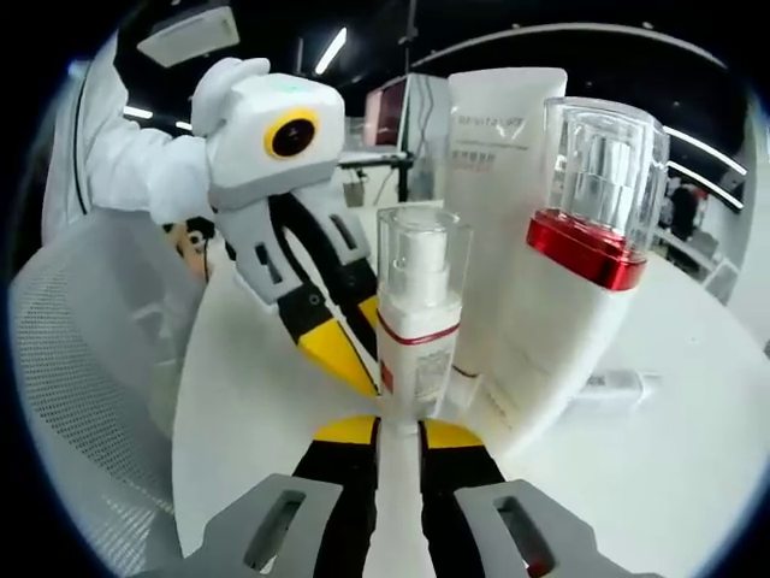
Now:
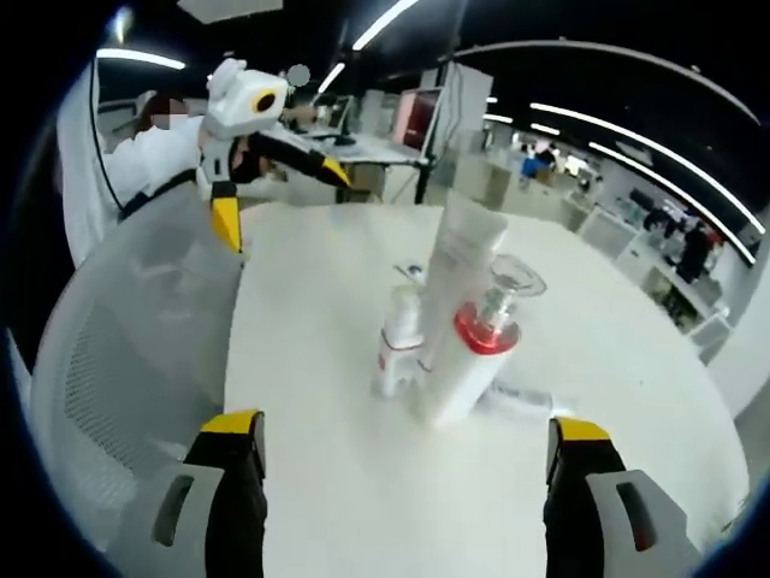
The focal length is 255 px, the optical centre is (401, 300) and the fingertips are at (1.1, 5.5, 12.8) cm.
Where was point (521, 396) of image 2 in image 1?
[606, 382]
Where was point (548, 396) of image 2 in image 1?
[634, 374]
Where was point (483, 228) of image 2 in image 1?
[526, 84]
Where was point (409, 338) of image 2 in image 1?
[433, 312]
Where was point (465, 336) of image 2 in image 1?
[564, 255]
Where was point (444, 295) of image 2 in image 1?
[482, 219]
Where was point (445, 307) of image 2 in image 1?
[488, 240]
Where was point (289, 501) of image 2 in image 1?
out of view
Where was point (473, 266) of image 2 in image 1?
[526, 149]
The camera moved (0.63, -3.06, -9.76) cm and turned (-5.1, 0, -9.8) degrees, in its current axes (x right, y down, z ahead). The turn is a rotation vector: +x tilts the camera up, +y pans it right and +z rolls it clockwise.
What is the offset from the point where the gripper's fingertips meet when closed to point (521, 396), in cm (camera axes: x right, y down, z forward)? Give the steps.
Same point in image 1: (606, 382)
Lens distortion: too large to triangulate
Depth by eye ≈ 23.0 cm
Right of the camera ≈ 12.4 cm
Down from the camera ≈ 9.9 cm
From the fingertips = (right, down, depth) − fingertips = (12.4, 9.9, 23.0) − (1.1, 5.5, 12.8) = (11.3, 4.4, 10.2) cm
Between the fingers? no
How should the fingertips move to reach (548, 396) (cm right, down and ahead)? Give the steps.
Same point in image 1: (634, 374)
Lens distortion: too large to triangulate
Depth by eye ≈ 23.1 cm
Right of the camera ≈ 16.0 cm
Down from the camera ≈ 10.5 cm
From the fingertips = (right, down, depth) − fingertips = (16.0, 10.5, 23.1) − (1.1, 5.5, 12.8) = (14.9, 5.0, 10.3) cm
Between the fingers? no
